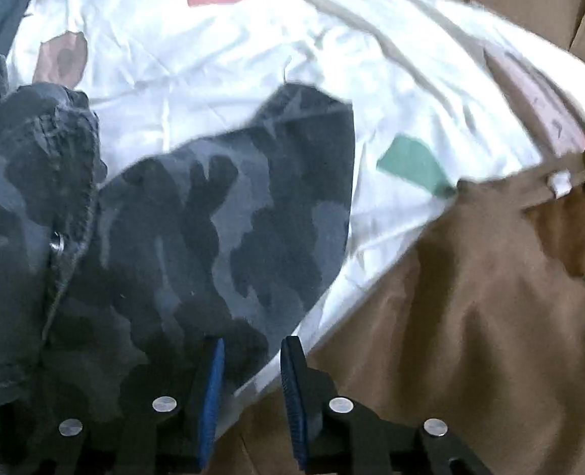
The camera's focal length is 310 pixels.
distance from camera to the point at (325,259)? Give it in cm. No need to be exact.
about 15 cm

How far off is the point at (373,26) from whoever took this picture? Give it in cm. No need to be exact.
about 23 cm

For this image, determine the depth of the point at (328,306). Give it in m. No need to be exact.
about 0.15 m

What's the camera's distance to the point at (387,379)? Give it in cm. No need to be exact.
about 13 cm

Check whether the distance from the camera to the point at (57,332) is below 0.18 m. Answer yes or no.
yes

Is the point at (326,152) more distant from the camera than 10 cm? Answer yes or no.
yes

